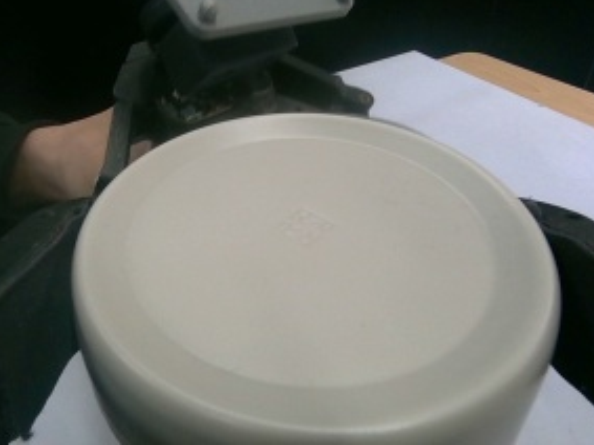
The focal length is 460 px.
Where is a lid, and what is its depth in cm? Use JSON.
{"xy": [317, 257], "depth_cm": 7.2}
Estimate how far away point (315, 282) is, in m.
0.068
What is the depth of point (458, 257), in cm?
7.1
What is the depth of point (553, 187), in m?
0.354
